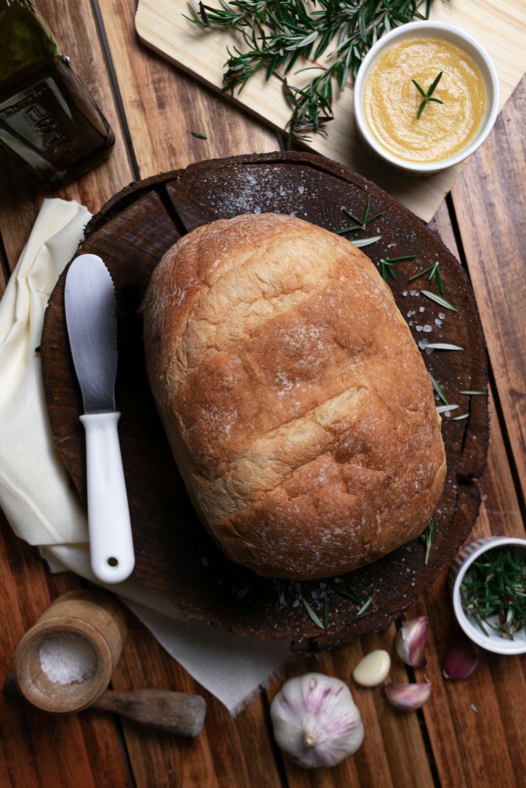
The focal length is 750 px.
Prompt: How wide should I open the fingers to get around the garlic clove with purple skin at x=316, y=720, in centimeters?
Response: About 5.9 centimeters.

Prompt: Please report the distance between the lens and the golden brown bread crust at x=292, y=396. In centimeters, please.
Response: About 41.1 centimeters.

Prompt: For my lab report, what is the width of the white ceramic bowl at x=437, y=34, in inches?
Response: About 3.6 inches.

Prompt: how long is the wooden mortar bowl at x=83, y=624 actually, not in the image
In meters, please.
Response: About 0.085 meters.

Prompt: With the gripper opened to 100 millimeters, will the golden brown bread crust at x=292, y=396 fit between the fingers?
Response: No.

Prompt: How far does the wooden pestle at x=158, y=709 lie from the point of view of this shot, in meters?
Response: About 0.509 meters.

